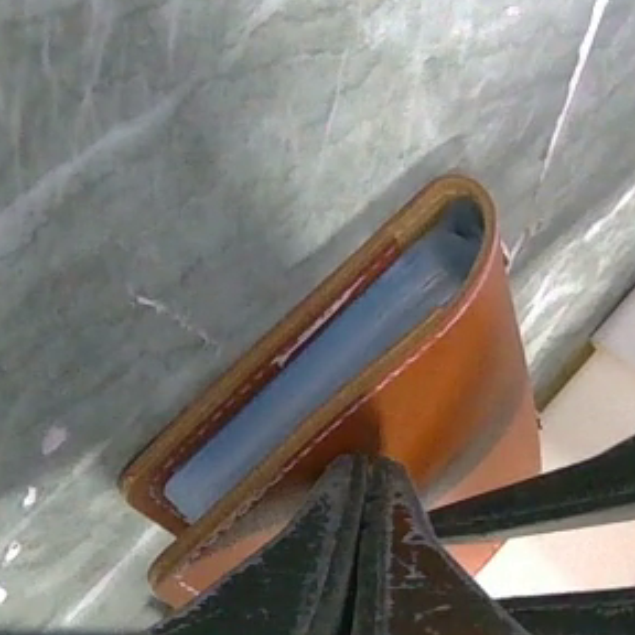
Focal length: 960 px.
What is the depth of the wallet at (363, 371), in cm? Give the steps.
Actual size ≈ 6.4 cm
Edge pixels: (140, 455), (514, 316)
Size in the image = √((514 − 140)² + (455 − 316)²) = 399 px
Distance = focal length × actual size ÷ size in the image = 960 × 6.4 ÷ 399 = 15.4 cm
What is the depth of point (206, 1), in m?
0.098
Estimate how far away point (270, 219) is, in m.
0.128
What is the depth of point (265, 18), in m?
0.106
